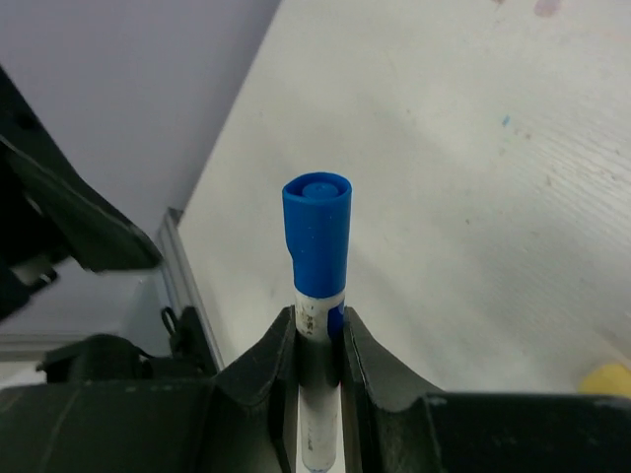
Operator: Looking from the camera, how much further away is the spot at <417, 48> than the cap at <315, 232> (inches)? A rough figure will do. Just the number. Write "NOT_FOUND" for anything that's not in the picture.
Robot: 8
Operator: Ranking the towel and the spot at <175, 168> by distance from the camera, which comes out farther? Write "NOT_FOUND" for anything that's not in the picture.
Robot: NOT_FOUND
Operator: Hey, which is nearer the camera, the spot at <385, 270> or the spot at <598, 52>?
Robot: spot at <598, 52>
